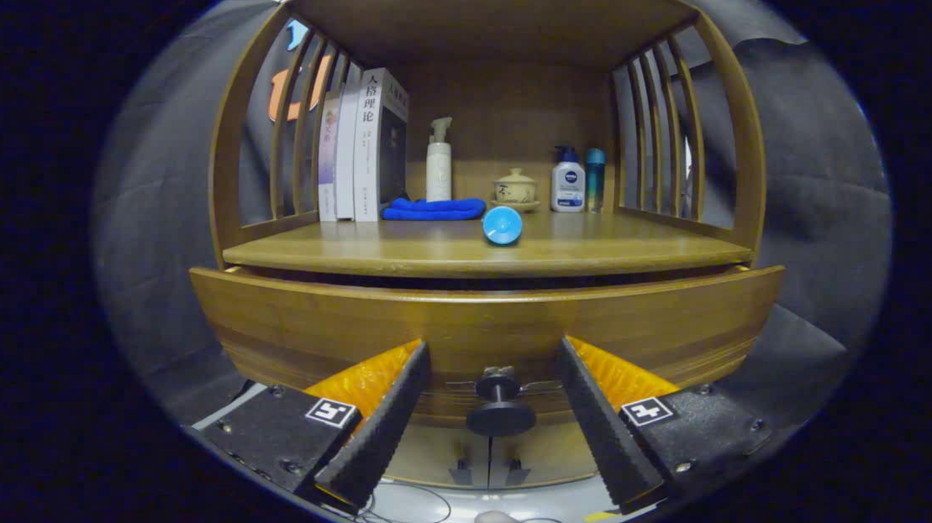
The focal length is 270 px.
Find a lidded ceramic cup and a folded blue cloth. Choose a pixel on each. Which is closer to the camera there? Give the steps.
Lidded ceramic cup: at (515, 185), depth ≈ 45.0 cm
Folded blue cloth: at (434, 209), depth ≈ 38.5 cm
Depths: 38.5 < 45.0
Closer: folded blue cloth
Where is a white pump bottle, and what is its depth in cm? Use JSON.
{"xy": [439, 163], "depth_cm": 47.7}
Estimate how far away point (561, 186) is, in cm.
47.7
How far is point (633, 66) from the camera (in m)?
0.37
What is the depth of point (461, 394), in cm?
14.4
